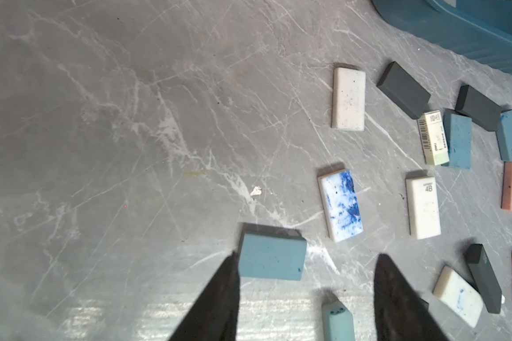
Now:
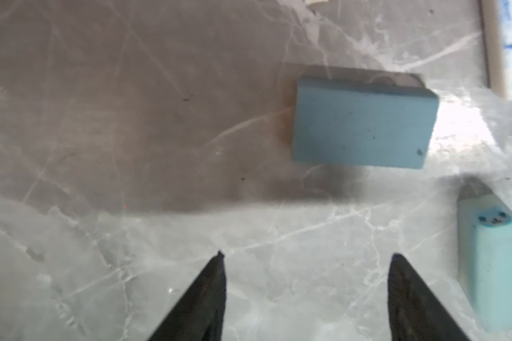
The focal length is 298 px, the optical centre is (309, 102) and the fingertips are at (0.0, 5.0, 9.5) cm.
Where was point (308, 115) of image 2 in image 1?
[247, 249]
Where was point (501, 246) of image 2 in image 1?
[341, 326]
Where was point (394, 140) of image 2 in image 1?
[287, 263]
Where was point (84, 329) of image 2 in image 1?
out of view
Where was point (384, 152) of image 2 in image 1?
[282, 269]
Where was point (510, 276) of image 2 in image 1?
out of view
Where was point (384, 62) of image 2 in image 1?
[283, 223]
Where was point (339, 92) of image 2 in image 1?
[262, 237]
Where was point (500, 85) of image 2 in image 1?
[331, 235]
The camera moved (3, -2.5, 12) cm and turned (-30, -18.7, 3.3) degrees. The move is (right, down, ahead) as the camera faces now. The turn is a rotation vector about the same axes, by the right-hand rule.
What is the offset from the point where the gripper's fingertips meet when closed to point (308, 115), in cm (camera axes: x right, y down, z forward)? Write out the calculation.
In image 1: (247, 249)
Lens distortion: small
With the camera's turn undone = (247, 249) rotated by (30, 18.7, -3.3) degrees = (352, 81)
Disparity in x = 352 - 308 = 44 px
Pixels from centre = 352 - 309 = 43 px
Depth = (focal length · move right - pixels from centre · move ahead) / disparity = (298 · 3 - 43 · 12) / 44 = (894 - 516) / 44 = 378 / 44 = 8.6 cm
Right of the camera = (x - centre x) · depth / focal length = (308 - 309) · 8.6 / 298 = 0.0 cm
Down from the camera = (y - centre y) · depth / focal length = (115 - 102) · 8.6 / 298 = 0.4 cm
From the fingertips = (right, down, depth) - fingertips = (0.0, 0.4, 8.6) - (0.0, 5.0, 9.5) = (0.0, -4.6, -0.9) cm
Between the fingers? no
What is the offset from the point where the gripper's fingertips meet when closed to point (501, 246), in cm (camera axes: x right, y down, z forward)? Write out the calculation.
In image 1: (341, 326)
Lens distortion: small, but non-square pixels can throw off triangulation
Estimated depth ≈ 10.4 cm
Right of the camera ≈ 6.7 cm
Down from the camera ≈ 4.7 cm
From the fingertips = (right, down, depth) - fingertips = (6.7, 4.7, 10.4) - (0.0, 5.0, 9.5) = (6.7, -0.3, 0.9) cm
Between the fingers? no
